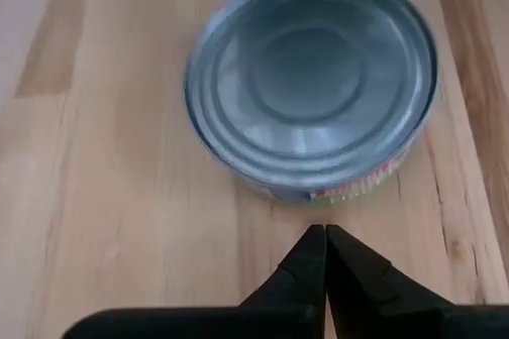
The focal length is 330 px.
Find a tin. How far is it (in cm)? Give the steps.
Position in the image: (311, 92)
Endpoints: (185, 101), (432, 101)
Span in pixels = 432 − 185 = 247 px
True span ≈ 8.0 cm
Depth = focal length × true span ÷ span in pixels = 330 × 8.0 ÷ 247 = 10.7 cm
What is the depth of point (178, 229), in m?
0.13
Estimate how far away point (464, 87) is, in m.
0.14
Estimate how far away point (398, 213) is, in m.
0.12
